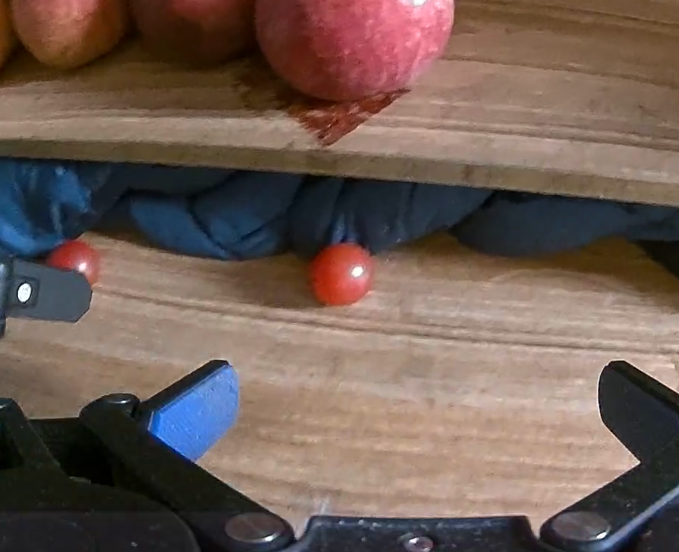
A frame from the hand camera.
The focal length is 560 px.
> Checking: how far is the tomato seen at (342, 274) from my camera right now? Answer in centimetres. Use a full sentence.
The camera depth at the tomato seen at (342, 274) is 21.3 cm.
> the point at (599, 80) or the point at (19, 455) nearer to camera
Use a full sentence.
Out of the point at (599, 80) and the point at (19, 455), closest to the camera is the point at (19, 455).
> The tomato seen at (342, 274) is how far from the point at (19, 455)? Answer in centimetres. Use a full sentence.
As the crow flies, the point at (19, 455) to the tomato seen at (342, 274) is 15.3 cm.
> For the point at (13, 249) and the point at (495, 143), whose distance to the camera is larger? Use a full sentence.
Comparing the point at (13, 249) with the point at (495, 143), the object at greater depth is the point at (13, 249).
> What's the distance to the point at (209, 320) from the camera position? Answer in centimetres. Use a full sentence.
The photo places the point at (209, 320) at a depth of 22.9 cm.
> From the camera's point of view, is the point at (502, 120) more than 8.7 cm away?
yes
